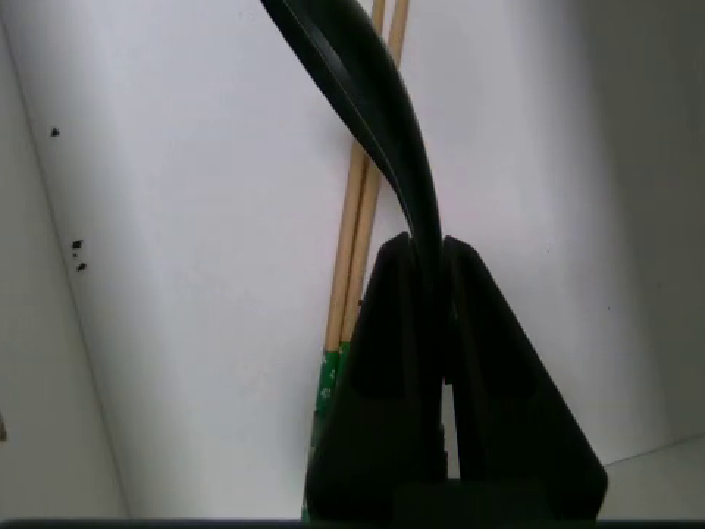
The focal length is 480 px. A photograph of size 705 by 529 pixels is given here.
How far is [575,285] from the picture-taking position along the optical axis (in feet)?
0.68

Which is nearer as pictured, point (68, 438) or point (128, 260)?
point (68, 438)

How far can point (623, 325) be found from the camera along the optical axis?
0.21 meters

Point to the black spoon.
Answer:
(364,90)

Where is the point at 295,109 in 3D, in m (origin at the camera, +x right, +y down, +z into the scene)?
(-0.024, -0.066, 0.204)

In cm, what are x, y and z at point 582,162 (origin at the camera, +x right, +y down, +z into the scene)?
(10.3, -4.6, 20.6)

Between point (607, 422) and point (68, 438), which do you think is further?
point (607, 422)

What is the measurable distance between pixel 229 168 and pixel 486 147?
0.11 metres

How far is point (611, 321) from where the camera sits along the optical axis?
0.21 meters

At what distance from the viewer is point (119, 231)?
0.21 metres

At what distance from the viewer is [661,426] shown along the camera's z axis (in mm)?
207

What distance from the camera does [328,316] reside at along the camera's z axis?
205 mm

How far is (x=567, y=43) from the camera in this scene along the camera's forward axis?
205 mm

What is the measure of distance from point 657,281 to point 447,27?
0.15 metres

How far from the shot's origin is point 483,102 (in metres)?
0.20

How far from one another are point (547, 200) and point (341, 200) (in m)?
0.09

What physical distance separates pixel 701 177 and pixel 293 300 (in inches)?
7.65
